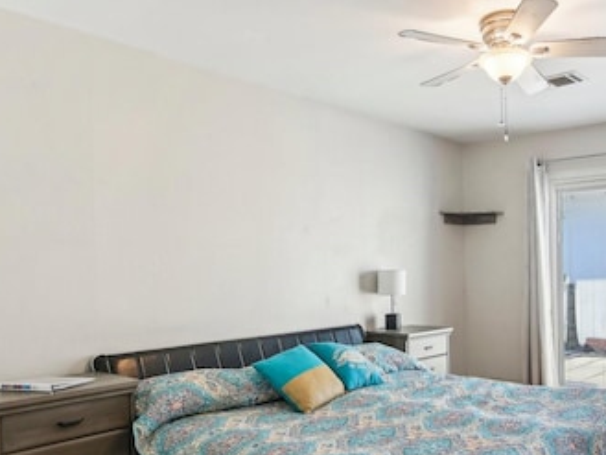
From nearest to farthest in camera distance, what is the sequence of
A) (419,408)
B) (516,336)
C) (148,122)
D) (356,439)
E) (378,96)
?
(356,439)
(419,408)
(148,122)
(378,96)
(516,336)

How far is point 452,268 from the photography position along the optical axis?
5.88 metres

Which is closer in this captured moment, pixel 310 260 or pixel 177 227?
pixel 177 227

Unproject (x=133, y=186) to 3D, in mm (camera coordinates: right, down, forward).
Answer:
(-944, -218, 3648)

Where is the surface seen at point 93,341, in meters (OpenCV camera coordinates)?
(-1.12, 0.63, 3.42)

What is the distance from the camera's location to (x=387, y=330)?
4767mm

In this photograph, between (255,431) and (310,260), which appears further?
(310,260)

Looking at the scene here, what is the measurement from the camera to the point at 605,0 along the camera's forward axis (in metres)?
2.75

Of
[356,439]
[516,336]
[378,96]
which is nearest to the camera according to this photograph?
[356,439]

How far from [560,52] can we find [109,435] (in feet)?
9.30

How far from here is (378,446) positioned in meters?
2.38

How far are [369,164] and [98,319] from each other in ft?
8.38

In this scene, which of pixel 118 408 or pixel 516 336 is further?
pixel 516 336

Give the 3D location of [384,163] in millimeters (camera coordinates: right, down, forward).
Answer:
(728, -557, 5195)

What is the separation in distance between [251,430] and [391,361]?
1.48m

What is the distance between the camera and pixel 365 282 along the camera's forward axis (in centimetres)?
494

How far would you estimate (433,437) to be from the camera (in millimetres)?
2460

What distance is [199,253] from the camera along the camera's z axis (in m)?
3.90

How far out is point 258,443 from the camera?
2521mm

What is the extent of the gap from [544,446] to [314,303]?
8.21 ft

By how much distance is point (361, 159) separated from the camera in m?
5.01

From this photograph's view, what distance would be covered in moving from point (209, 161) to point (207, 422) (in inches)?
69.9

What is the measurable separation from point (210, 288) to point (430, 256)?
97.1 inches
